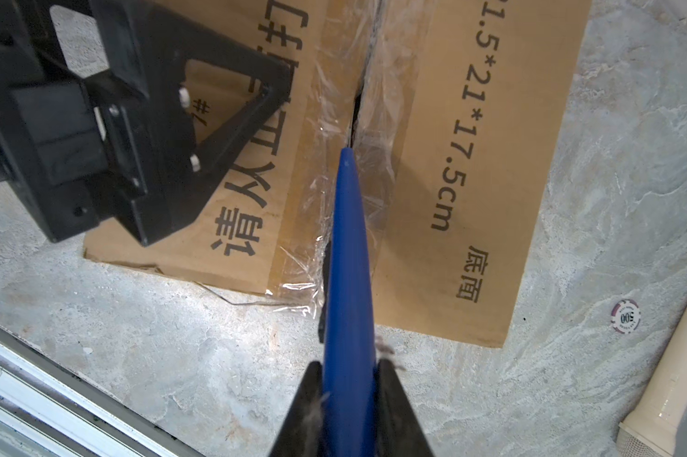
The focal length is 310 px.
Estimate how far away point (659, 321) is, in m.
0.40
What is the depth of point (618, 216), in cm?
38.4
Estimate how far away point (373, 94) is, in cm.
15.5
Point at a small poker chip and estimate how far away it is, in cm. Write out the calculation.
Location: (624, 313)
Edges: (625, 299), (625, 333)
Size in the image = 333 - 299 = 34 px
True size ~ 4.1 cm
Depth = focal length * true size / size in the image = 310 * 4.1 / 34 = 37.4 cm
